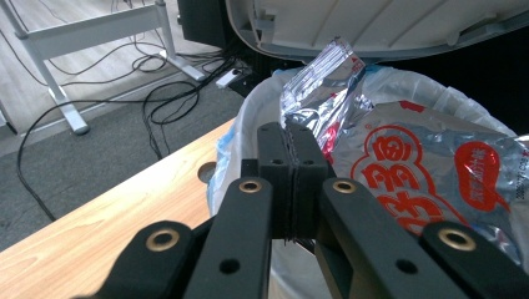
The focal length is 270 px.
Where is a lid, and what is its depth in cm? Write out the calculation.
Position in the image: (374, 24)
Edge pixels: (235, 29), (510, 29)
Size in pixels = 510 − 235 = 275 px
True size ≈ 18.1 cm
Depth = focal length × true size / size in pixels = 270 × 18.1 / 275 = 17.8 cm
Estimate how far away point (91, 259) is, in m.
0.355
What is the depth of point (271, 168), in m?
0.086
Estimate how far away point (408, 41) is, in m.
0.214
